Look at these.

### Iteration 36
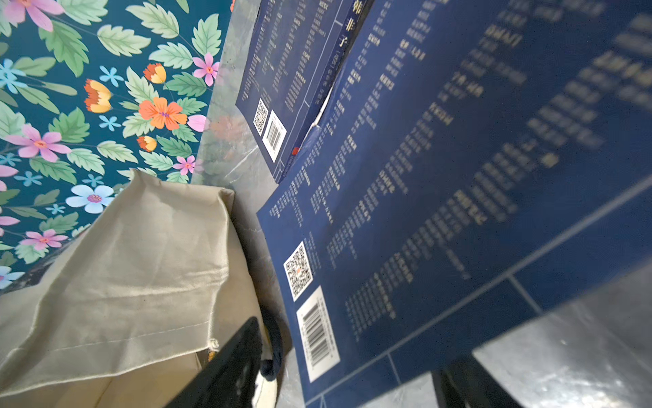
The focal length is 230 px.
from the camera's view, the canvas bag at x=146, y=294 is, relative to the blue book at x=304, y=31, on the left.
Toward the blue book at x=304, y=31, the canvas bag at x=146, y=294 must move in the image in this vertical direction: up.

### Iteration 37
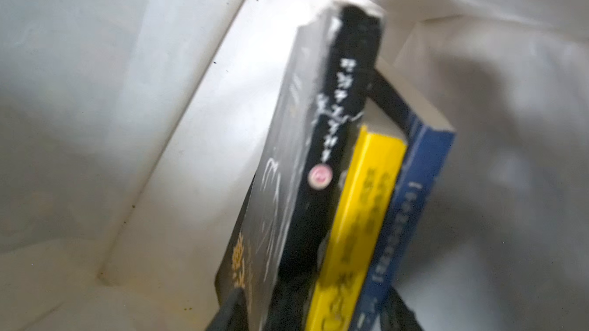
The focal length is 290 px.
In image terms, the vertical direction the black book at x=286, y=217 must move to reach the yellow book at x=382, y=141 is up.
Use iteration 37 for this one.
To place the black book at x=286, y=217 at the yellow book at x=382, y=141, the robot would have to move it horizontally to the right in the image.

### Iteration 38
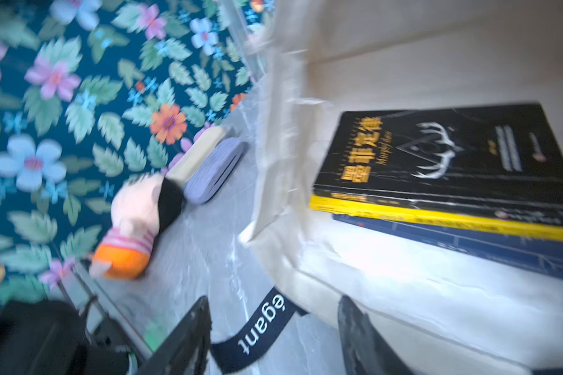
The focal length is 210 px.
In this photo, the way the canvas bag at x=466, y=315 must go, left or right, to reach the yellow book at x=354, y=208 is left.
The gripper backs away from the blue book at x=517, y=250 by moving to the left.
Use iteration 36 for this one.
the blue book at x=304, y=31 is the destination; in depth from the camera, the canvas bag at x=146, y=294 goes closer
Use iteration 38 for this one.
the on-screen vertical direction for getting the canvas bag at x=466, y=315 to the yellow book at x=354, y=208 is up
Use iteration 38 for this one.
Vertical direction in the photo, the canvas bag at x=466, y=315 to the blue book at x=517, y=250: up.
